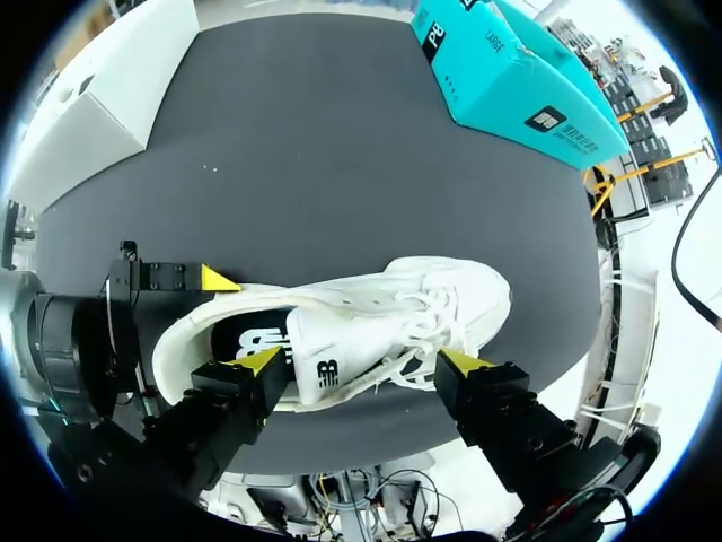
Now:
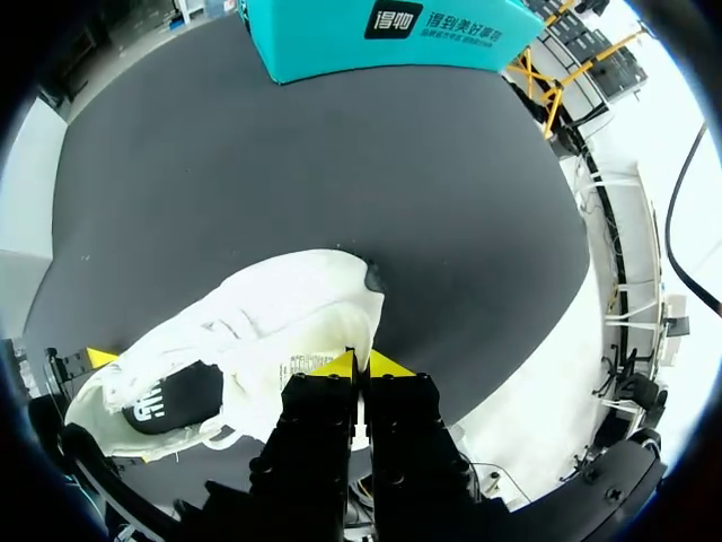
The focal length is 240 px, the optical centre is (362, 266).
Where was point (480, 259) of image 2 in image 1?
[540, 304]
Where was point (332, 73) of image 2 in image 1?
[489, 132]
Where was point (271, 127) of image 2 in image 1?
[450, 155]
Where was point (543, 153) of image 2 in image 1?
[590, 241]
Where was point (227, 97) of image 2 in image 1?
[415, 107]
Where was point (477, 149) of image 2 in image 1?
[556, 229]
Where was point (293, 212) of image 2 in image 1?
[457, 229]
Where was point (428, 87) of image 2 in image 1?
[539, 171]
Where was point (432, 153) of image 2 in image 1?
[534, 223]
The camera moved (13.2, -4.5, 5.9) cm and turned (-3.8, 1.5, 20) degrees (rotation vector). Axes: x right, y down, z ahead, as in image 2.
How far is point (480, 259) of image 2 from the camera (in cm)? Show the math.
Same point in image 1: (540, 304)
Lens distortion: too large to triangulate
Estimated depth ~ 22.2 cm
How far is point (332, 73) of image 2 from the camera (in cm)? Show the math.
Same point in image 1: (489, 132)
Lens distortion: too large to triangulate
Estimated depth ~ 20.6 cm
